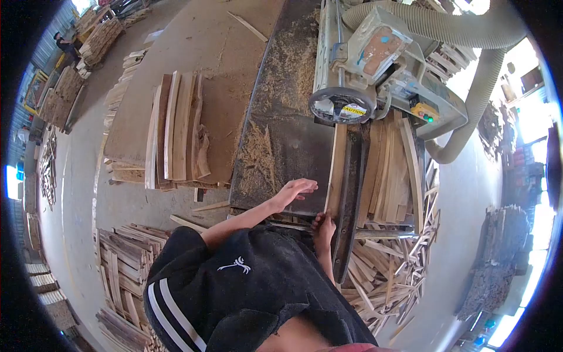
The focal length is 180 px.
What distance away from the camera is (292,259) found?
328 mm

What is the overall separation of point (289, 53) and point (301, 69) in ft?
0.381

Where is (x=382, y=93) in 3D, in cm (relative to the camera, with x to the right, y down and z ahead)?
(36.6, -28.3, 56.4)

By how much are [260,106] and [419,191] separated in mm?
754

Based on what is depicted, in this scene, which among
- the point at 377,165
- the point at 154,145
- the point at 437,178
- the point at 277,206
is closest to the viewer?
the point at 277,206

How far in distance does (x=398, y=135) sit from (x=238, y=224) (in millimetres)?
685

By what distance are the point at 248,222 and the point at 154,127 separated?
1.774ft

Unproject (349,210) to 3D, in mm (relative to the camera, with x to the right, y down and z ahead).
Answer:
(239, 157, 632)

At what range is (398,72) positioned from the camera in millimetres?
456

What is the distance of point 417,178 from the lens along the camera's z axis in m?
0.610

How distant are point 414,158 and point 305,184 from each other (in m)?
0.491

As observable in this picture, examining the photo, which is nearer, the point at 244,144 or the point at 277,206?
the point at 277,206

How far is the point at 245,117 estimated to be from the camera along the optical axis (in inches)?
26.44

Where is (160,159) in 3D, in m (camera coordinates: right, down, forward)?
(-0.458, -0.035, 0.544)

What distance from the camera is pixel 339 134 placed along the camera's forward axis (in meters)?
0.681

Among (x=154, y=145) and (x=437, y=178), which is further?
(x=437, y=178)

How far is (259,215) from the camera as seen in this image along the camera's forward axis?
0.484 metres

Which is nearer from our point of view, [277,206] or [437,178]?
[277,206]

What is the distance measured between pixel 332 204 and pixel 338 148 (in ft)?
0.707

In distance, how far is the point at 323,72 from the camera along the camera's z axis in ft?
1.867

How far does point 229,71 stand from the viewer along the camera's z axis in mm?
722

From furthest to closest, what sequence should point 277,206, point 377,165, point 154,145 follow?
point 377,165
point 154,145
point 277,206

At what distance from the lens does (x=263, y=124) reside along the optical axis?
669 millimetres
